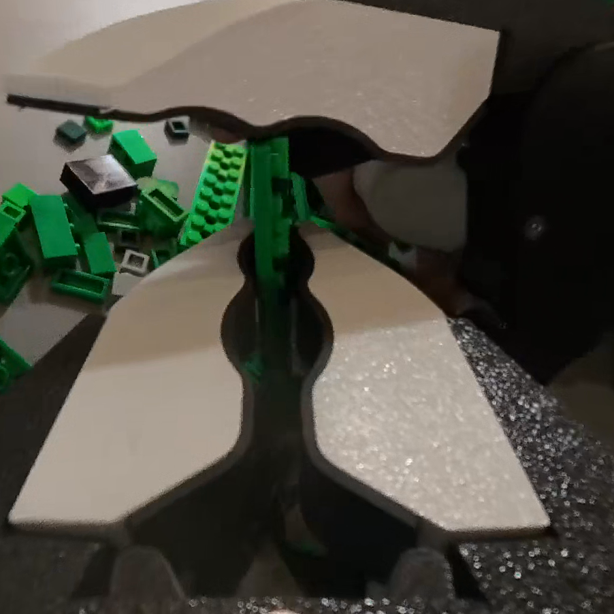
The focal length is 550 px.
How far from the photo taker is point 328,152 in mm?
120

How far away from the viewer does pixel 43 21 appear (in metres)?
0.21

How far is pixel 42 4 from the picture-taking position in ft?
0.72

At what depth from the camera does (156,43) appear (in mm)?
88

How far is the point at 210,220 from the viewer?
0.647 ft

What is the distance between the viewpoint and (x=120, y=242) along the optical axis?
177 millimetres

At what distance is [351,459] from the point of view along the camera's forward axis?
7.3 cm

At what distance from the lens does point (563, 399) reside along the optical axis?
0.24 m
